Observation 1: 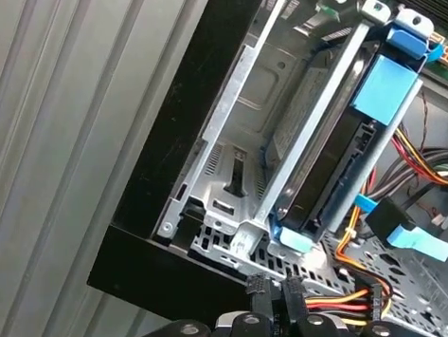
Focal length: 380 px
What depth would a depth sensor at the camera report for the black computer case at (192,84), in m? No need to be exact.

0.15 m

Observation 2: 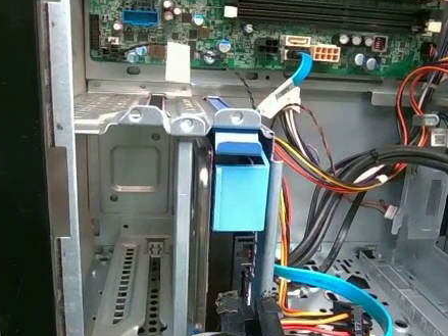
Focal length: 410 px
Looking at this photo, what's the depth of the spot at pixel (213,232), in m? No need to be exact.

0.16 m

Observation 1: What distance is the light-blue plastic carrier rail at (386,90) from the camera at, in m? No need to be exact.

0.17 m

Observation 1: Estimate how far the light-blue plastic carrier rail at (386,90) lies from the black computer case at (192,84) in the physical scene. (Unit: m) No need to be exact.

0.09 m

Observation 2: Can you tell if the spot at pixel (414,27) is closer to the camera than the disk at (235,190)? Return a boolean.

false

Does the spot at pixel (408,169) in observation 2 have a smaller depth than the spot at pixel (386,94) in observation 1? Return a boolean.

false

